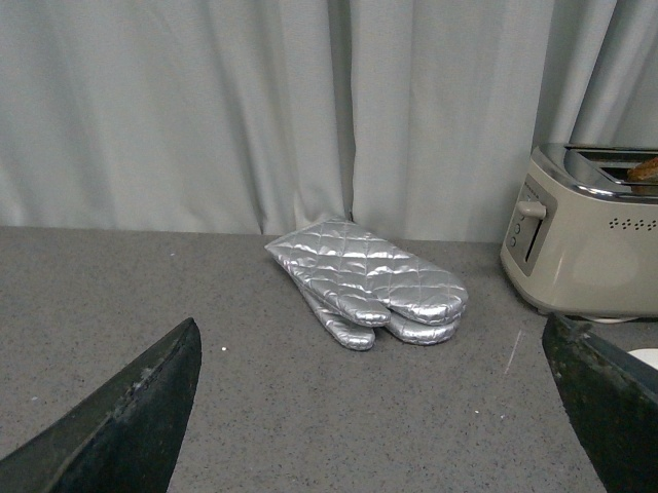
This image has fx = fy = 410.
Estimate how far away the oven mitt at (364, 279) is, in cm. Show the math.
Actual size ~ 27.7 cm
Endpoints: (282, 237), (456, 327)
Apparent size = sqrt((456 - 282)**2 + (327 - 237)**2) = 196 px
Depth = focal length * actual size / apparent size = 410 * 27.7 / 196 = 57.9 cm
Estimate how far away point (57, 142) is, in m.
0.620
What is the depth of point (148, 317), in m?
0.517
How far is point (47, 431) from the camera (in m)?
0.064
